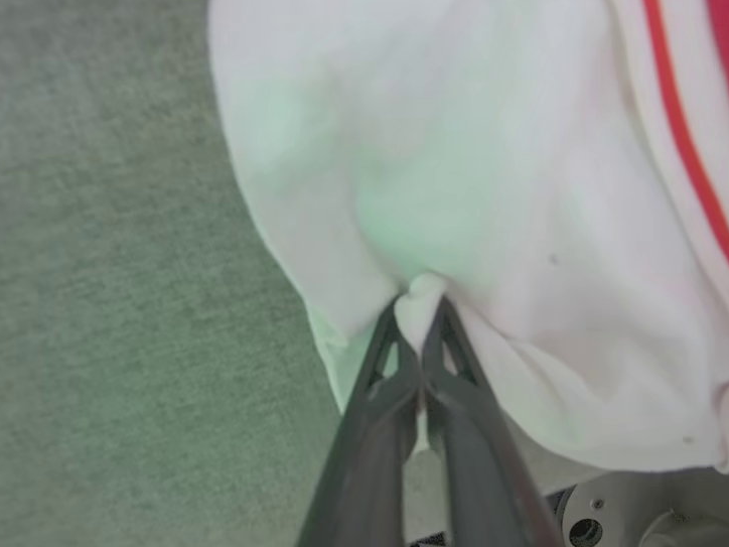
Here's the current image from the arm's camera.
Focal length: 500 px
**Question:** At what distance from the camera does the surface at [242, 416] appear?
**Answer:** About 4.5 in

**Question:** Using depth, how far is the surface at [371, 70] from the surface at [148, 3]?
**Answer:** About 1.5 in

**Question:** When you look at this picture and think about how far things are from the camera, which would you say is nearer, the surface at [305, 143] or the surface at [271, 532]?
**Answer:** The surface at [305, 143]

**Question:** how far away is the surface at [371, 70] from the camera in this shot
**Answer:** About 3.5 in

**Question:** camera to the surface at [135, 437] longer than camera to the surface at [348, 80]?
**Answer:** Yes

